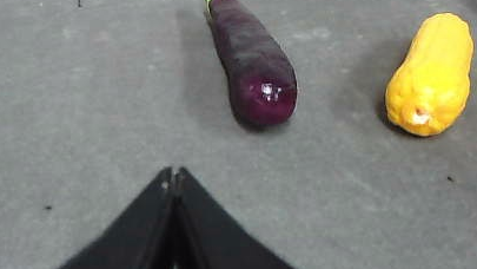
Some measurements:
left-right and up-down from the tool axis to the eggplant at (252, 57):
Right 0.049 meters / down 0.033 meters
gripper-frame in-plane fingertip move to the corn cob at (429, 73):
Right 0.149 meters / down 0.036 meters
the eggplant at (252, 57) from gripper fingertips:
0.209 meters
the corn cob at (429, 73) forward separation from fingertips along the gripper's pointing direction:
0.180 meters
